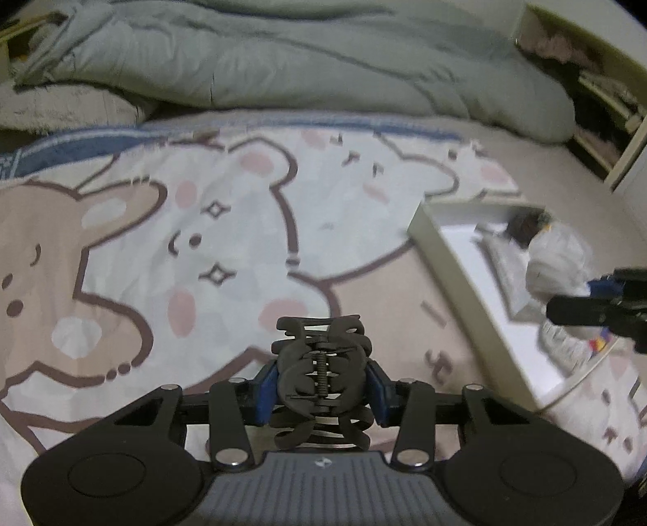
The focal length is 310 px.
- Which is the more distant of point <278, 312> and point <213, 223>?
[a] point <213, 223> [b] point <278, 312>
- [a]
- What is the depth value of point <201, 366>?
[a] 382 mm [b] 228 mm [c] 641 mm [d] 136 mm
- [b]
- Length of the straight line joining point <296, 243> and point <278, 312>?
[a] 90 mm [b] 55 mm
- [a]
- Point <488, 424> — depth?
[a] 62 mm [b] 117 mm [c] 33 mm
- [a]
